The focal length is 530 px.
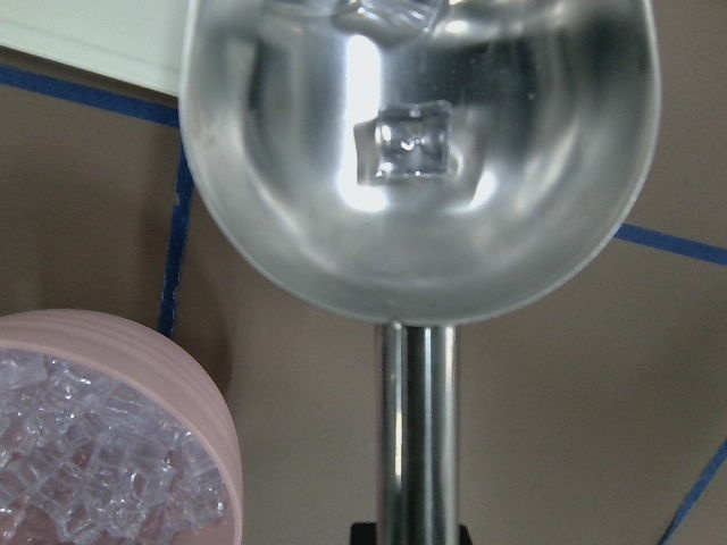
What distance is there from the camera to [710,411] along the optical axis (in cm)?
36.0

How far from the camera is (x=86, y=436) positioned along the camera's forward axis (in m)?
0.30

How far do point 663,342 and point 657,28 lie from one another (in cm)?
18.9

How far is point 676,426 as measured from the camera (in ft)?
1.20

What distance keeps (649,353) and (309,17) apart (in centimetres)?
29.4

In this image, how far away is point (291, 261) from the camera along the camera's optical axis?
0.613 ft

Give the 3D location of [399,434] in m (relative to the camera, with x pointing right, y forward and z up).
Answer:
(0.008, 0.126, -0.039)

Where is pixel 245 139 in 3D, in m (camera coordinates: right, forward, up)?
(-0.043, 0.190, 0.048)

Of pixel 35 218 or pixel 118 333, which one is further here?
pixel 35 218

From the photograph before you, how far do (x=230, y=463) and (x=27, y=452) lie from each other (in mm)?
139

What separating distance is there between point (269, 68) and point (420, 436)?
0.14 metres

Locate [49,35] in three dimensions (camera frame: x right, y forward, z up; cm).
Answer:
(-15.6, 25.9, 11.7)

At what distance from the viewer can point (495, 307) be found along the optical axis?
18.6 centimetres

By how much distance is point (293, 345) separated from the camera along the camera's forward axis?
1.095 ft

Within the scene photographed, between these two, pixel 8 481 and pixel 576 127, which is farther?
pixel 8 481

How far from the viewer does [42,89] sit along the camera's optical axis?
0.27 meters

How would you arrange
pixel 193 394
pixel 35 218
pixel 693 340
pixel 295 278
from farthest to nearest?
pixel 693 340 → pixel 35 218 → pixel 193 394 → pixel 295 278

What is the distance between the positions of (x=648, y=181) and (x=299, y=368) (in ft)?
0.77

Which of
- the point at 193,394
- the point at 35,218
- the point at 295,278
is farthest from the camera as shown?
the point at 35,218

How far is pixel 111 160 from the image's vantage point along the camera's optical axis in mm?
286

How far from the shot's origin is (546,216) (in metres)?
0.20

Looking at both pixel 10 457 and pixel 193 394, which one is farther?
pixel 10 457

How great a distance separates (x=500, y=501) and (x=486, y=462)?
40 millimetres
